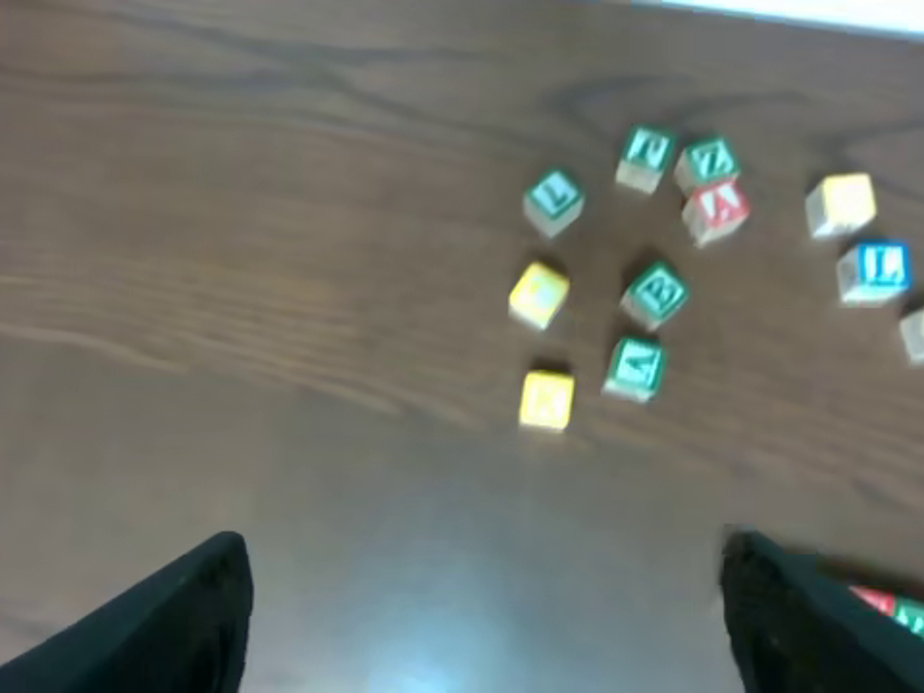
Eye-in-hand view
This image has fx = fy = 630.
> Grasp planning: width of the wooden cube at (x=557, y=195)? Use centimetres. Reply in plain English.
In reality, the wooden cube at (x=557, y=195) is 3.9 centimetres wide.
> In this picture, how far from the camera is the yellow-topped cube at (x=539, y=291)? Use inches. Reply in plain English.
Looking through the camera, the yellow-topped cube at (x=539, y=291) is about 16.3 inches away.
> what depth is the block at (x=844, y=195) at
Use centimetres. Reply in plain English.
From the viewpoint of this photo, the block at (x=844, y=195) is 41.3 centimetres away.
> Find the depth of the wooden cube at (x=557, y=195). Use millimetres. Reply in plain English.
The z-distance from the camera to the wooden cube at (x=557, y=195) is 426 millimetres.
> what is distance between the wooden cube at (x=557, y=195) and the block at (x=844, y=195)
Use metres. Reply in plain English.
In the real scene, the wooden cube at (x=557, y=195) and the block at (x=844, y=195) are separated by 0.190 metres, point to point.
